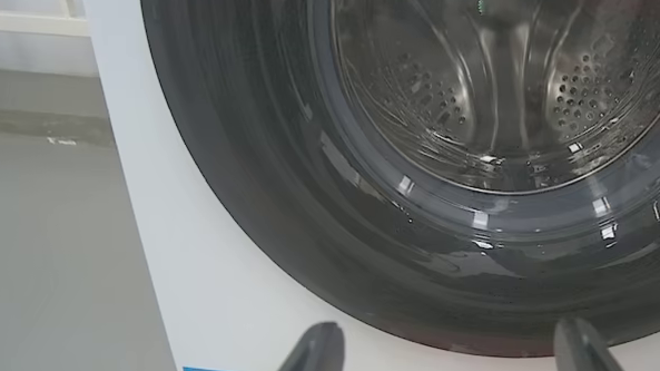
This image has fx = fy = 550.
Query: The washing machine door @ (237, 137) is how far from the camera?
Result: The depth is 15.4 inches.
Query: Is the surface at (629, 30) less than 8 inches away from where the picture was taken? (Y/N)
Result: N
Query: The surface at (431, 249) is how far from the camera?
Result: 16.4 inches, roughly.
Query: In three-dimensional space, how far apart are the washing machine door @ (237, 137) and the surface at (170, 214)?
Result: Looks like 4.5 inches.
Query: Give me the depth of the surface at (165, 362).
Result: Close to 28.9 inches.
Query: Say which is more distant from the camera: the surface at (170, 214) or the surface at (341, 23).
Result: It would be the surface at (170, 214).
